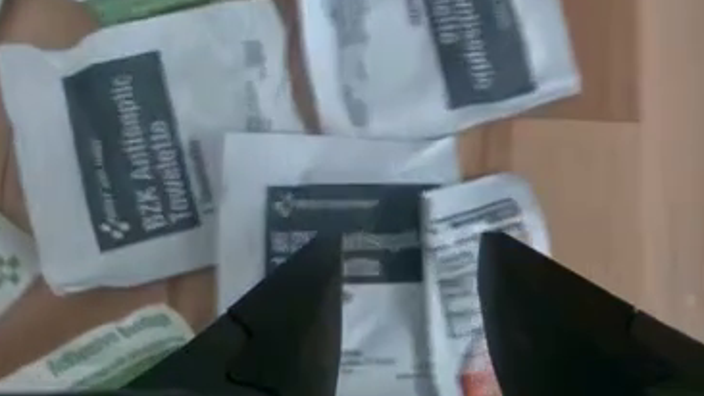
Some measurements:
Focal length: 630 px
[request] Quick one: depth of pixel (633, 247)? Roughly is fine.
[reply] About 5 inches
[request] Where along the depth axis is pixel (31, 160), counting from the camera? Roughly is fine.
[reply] About 5 inches
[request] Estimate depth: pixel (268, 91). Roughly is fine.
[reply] About 5 inches
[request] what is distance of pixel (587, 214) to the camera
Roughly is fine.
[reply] About 5 inches
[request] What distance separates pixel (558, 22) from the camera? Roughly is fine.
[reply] About 5 inches
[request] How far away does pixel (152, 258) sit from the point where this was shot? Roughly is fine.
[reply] About 5 inches
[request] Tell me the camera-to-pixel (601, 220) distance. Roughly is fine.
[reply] About 5 inches
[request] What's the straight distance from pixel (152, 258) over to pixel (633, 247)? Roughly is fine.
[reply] About 4 inches
